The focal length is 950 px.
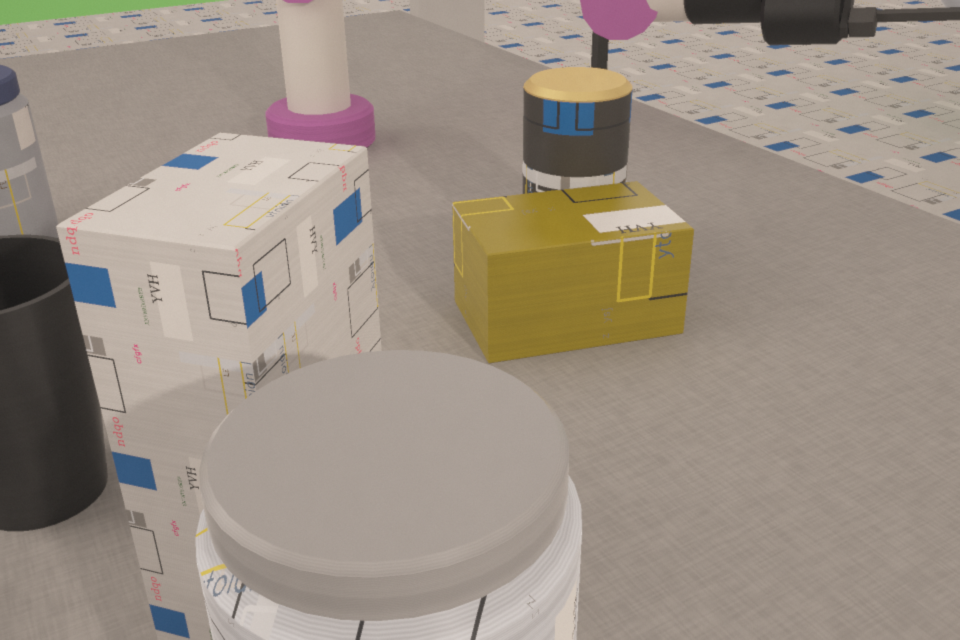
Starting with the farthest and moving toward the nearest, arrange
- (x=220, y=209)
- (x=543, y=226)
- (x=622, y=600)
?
(x=543, y=226) > (x=622, y=600) > (x=220, y=209)

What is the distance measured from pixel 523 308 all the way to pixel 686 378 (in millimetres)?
95

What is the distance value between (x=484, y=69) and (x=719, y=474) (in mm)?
742

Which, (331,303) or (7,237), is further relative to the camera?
(7,237)

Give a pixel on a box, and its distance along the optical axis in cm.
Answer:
[213, 318], 27.1 cm

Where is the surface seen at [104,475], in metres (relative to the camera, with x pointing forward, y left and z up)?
(0.432, 0.170, -0.070)

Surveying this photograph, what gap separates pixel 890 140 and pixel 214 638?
9.479ft

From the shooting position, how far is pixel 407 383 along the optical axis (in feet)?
0.745

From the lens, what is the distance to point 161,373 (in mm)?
288

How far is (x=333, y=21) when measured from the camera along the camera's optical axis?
2.590ft

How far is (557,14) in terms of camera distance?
435.6 cm

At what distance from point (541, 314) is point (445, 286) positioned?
10.7 cm

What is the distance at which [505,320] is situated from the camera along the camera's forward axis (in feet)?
1.684

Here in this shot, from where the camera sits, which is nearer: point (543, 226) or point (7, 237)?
point (7, 237)

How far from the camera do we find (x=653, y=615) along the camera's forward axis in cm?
36.3

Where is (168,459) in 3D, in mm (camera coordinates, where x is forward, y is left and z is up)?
(305, 100, -45)

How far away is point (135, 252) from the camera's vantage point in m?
0.268

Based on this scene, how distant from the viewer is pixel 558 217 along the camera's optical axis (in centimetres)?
53.3
